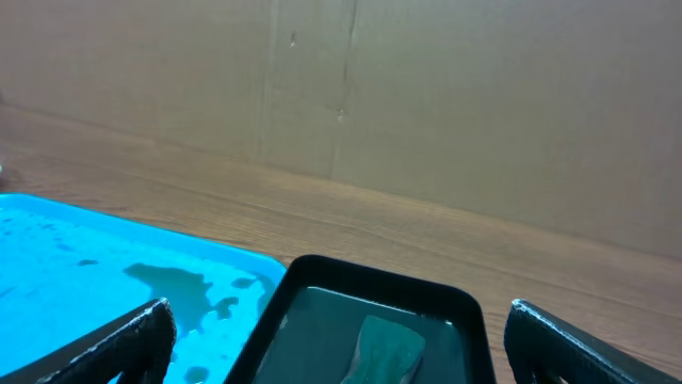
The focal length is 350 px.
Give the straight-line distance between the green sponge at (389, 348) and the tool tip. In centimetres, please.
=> About 21.4 centimeters
